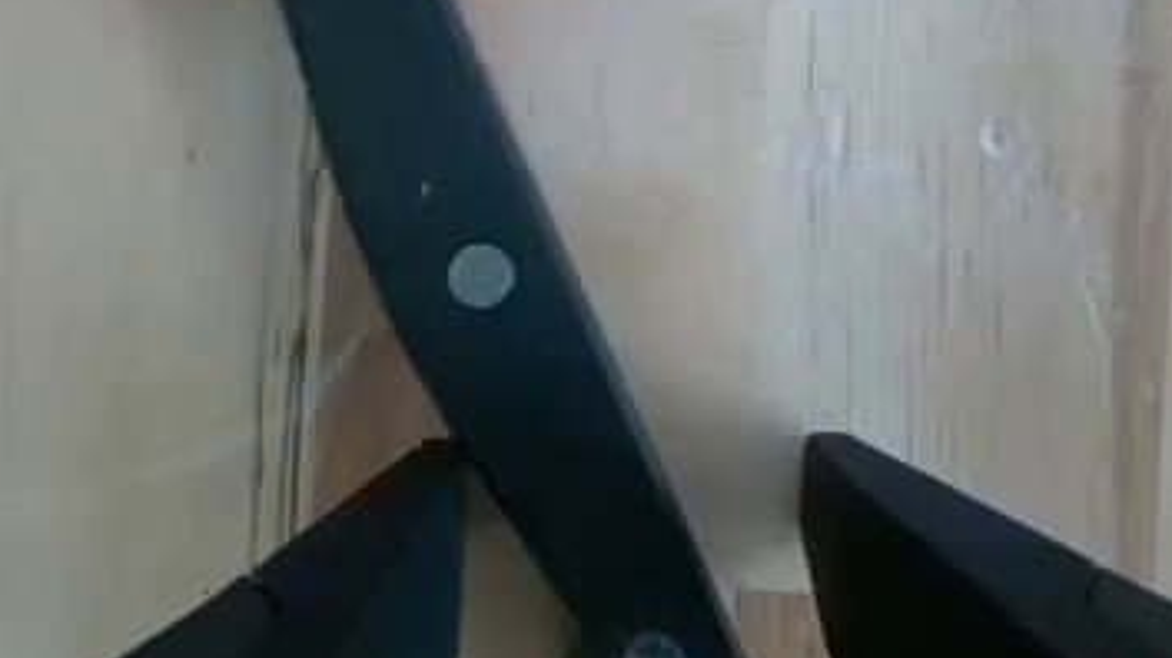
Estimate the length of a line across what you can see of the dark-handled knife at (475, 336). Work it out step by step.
Real size ≈ 1.6 cm
Endpoints: (413, 365), (579, 289)
Size in the image = √((579 − 413)² + (365 − 289)²) = 183 px
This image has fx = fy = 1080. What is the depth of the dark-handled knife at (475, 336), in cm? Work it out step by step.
Distance = focal length × real size ÷ size in the image = 1080 × 1.6 ÷ 183 = 9.4 cm
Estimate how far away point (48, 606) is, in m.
0.101
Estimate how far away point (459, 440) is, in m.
0.092
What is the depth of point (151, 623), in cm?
10.2
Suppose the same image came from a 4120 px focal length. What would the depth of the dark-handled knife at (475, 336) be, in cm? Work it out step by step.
Distance = focal length × real size ÷ size in the image = 4120 × 1.6 ÷ 183 = 36.0 cm
